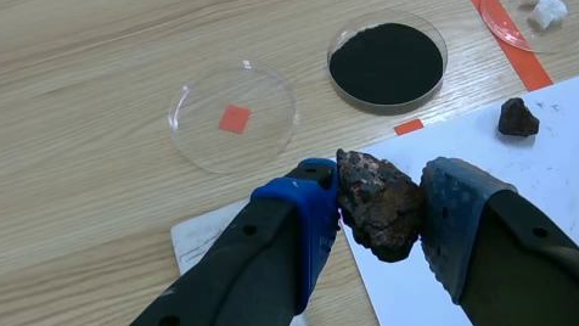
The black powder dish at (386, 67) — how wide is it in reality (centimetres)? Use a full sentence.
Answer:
The estimated width of the black powder dish at (386, 67) is 8.7 cm.
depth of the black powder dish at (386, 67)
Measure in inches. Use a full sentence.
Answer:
Relative to the camera, the black powder dish at (386, 67) sits at a depth of 14.1 in.
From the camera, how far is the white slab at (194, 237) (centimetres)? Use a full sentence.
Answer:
Along the camera's viewing axis, the white slab at (194, 237) is 30.1 cm out.
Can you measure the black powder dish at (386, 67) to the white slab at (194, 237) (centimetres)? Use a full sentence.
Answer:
The vector from the black powder dish at (386, 67) to the white slab at (194, 237) has a length of 18.4 cm.
